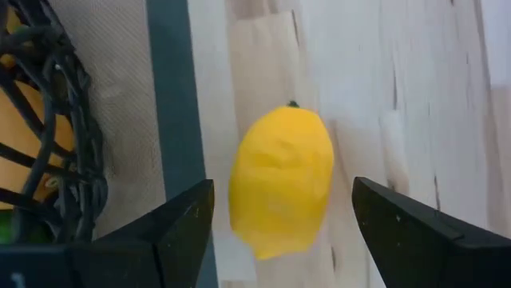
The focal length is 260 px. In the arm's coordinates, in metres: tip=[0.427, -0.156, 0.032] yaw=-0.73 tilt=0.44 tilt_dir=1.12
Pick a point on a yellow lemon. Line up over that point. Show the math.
Yellow lemon: pixel (281, 180)
Where the gripper would land: (283, 190)
Offset right in the image ≈ 0.000 m
Offset up in the image ≈ 0.004 m
Image right, in the arm's axes = (cos(yaw), sin(yaw)) = (cos(-0.73), sin(-0.73)) = (0.745, -0.667)
Image up, in the arm's axes = (-sin(yaw), cos(yaw)) = (0.667, 0.745)
Move = offset right × image right + offset up × image up = 0.000 × (0.745, -0.667) + 0.004 × (0.667, 0.745) = (0.003, 0.003) m
Goal = tip + move = (0.427, -0.156) + (0.003, 0.003) = (0.430, -0.153) m
Length of the move = √(0.003² + 0.003²) = 0.004 m
Lined up before moving (within 0.02 m)? 0.004 < 0.02, so yes
